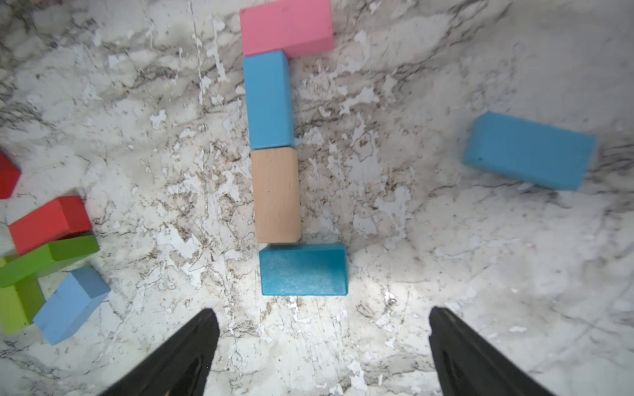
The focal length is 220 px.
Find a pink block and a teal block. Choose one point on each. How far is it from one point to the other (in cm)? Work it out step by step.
Pink block: pixel (287, 25), depth ≈ 14.2 cm
Teal block: pixel (303, 269), depth ≈ 14.8 cm
Gap in the image plane ≈ 14.7 cm
Depth gap = 14.8 − 14.2 = 0.6 cm
Straight-line distance = √(gap in the image plane² + depth gap²) = √(14.7² + 0.6²) = 14.7 cm
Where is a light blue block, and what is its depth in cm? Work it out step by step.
Location: (269, 101)
Opposite edges: (246, 102), (291, 98)
Span in pixels = √((291 − 246)² + (102 − 98)²) = 45 px
Real span ≈ 3.1 cm
Distance from the camera = focal length × real span / span in pixels = 220 × 3.1 / 45 = 15.2 cm
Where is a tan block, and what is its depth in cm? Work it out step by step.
Location: (277, 195)
Opposite edges: (274, 148), (278, 243)
Span in pixels = √((278 − 274)² + (243 − 148)²) = 95 px
Real span ≈ 6.0 cm
Distance from the camera = focal length × real span / span in pixels = 220 × 6.0 / 95 = 13.9 cm
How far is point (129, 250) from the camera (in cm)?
18.6
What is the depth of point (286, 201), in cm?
14.8
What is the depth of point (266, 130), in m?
0.15
